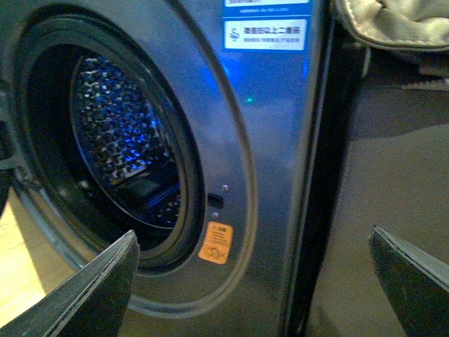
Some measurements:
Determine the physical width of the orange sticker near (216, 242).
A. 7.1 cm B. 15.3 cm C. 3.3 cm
C
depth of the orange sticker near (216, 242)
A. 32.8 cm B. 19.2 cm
A
